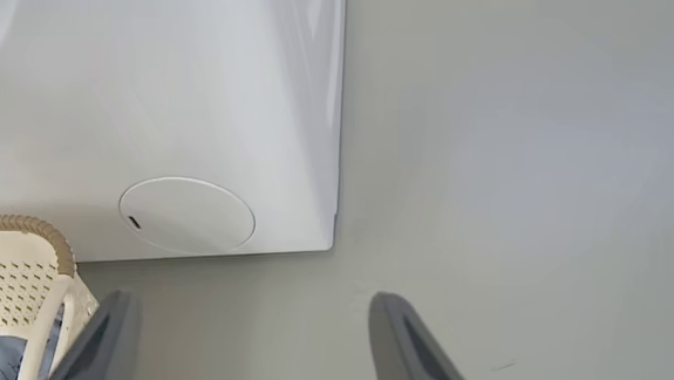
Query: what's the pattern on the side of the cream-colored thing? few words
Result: rows of small slotted holes
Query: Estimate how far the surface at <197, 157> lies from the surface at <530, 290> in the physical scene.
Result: 265mm
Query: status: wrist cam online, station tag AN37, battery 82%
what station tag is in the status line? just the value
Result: AN37
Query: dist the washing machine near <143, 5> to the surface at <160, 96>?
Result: 65mm
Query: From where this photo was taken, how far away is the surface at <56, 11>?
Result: 283mm
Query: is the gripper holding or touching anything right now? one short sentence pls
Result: No, the gripper is open and isn't holding or touching anything.
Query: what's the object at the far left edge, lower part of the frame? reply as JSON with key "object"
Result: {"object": "laundry basket"}
